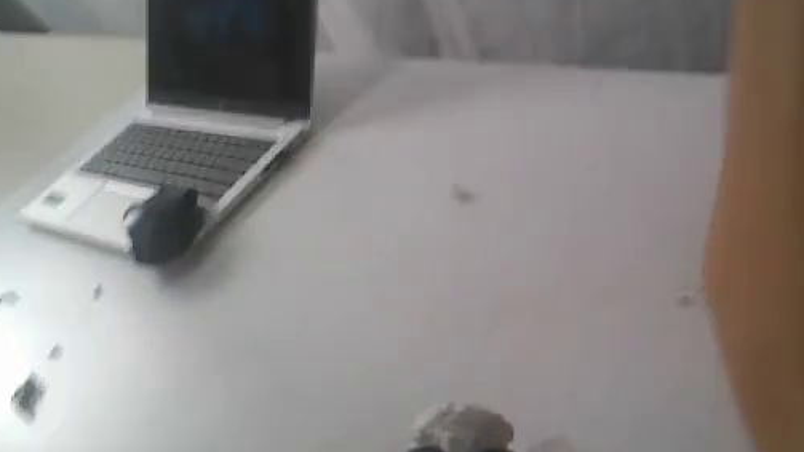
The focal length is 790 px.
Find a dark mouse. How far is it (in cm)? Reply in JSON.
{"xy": [167, 224], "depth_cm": 69.5}
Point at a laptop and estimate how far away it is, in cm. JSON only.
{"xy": [230, 16], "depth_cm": 84.7}
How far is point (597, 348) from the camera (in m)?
0.52
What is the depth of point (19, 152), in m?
0.97
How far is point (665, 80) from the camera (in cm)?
70.1
